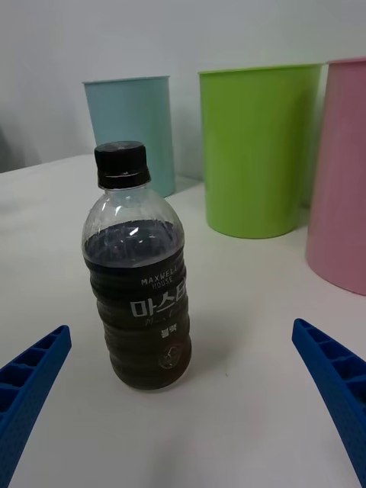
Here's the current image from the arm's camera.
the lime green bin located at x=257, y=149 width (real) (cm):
14.6
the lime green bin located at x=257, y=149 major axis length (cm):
22.1
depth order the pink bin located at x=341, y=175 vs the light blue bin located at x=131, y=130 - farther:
light blue bin
